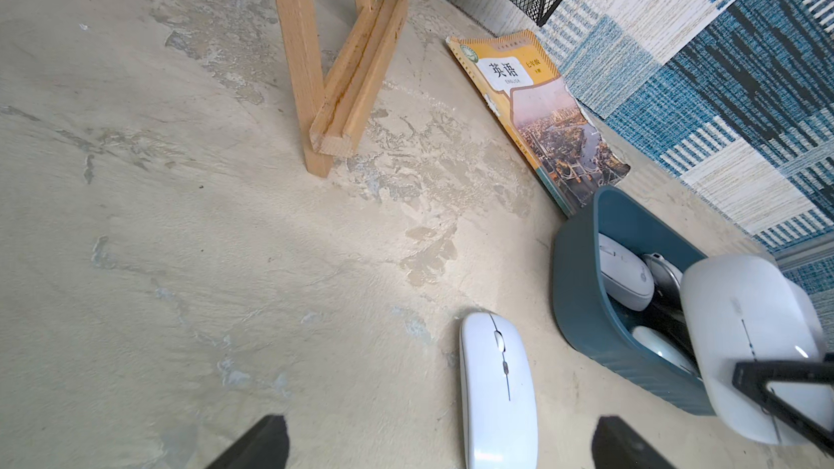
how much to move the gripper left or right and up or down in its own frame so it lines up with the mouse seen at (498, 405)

right 3.4 centimetres, down 9.8 centimetres

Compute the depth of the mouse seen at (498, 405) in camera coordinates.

about 21.6 centimetres

